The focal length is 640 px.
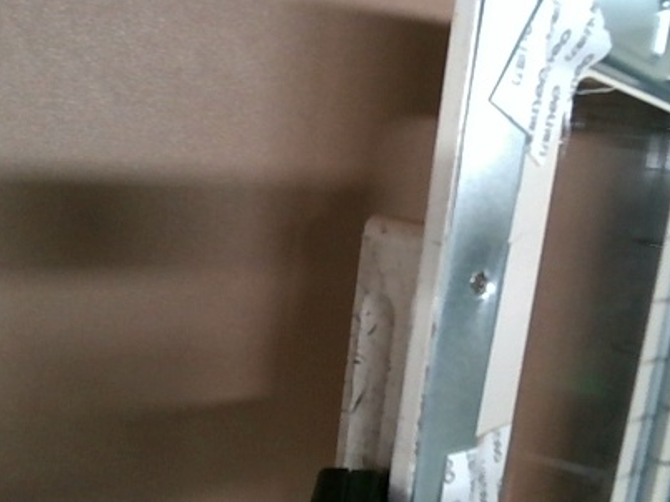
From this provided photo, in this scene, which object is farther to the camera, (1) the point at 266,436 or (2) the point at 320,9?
(1) the point at 266,436

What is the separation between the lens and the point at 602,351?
0.872 ft

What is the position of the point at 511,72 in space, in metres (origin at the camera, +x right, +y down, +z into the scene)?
(0.036, -0.036, 0.128)

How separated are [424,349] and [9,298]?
13.3cm

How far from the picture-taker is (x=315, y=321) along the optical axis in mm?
232

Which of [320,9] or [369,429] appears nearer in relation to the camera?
[369,429]

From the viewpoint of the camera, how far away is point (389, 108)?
0.227m

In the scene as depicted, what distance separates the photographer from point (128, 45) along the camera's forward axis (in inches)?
7.70

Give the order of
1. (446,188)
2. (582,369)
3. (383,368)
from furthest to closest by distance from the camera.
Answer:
(582,369) > (383,368) > (446,188)

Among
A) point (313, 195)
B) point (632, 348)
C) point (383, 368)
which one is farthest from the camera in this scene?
point (632, 348)

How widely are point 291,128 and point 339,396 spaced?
3.93 inches

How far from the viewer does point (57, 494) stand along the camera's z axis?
0.693 feet

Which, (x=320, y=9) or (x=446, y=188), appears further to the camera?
(x=320, y=9)

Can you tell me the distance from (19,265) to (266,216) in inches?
2.94

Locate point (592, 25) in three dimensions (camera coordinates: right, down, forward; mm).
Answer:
(61, -54, 149)

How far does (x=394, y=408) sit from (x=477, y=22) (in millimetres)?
87

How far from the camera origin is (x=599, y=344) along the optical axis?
0.267 meters

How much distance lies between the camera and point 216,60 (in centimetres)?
20.5

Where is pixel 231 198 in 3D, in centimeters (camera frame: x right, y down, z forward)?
(-3.3, -1.7, 21.4)

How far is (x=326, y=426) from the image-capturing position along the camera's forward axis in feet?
0.792

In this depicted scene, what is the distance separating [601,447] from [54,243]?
22.9 centimetres

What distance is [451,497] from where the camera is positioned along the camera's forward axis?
5.41 inches

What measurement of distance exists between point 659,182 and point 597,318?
0.065 m
